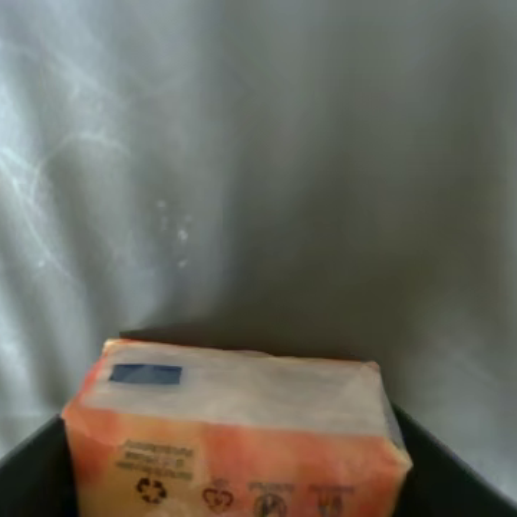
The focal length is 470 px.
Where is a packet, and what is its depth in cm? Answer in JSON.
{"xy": [214, 431], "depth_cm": 6.7}
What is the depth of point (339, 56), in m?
0.07
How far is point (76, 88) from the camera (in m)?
0.07
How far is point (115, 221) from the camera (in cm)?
8.4
